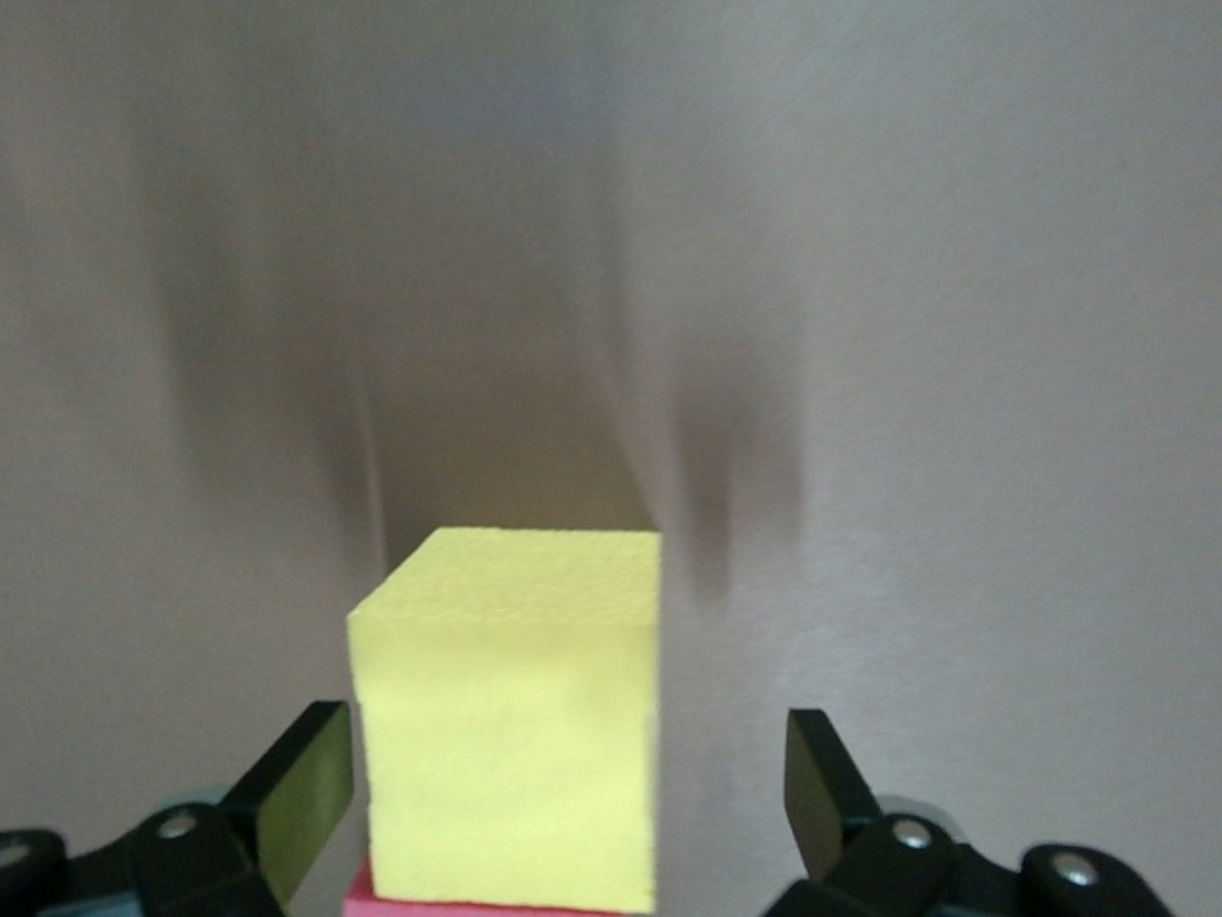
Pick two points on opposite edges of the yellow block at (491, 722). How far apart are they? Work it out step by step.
True size ~ 5.6 cm
Edge pixels: (362, 721), (658, 725)
Size in the image = sqrt((658 - 362)**2 + (725 - 721)**2) = 296 px
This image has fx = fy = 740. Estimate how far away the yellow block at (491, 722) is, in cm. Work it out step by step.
Distance = focal length * true size / size in the image = 740 * 5.6 / 296 = 14.0 cm
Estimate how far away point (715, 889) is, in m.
0.21
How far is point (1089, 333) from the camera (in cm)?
17.6
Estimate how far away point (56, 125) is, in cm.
18.2
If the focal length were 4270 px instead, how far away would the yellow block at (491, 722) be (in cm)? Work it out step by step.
Distance = focal length * true size / size in the image = 4270 * 5.6 / 296 = 80.8 cm
